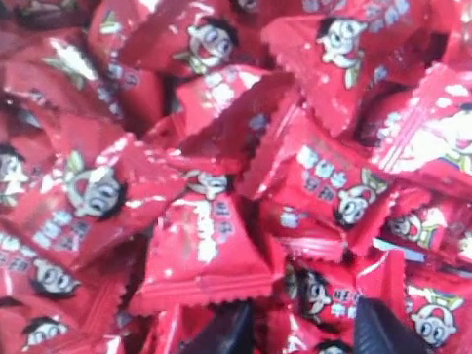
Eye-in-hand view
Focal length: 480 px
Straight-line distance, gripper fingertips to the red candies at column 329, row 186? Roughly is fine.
4 centimeters.
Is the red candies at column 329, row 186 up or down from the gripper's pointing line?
Up.
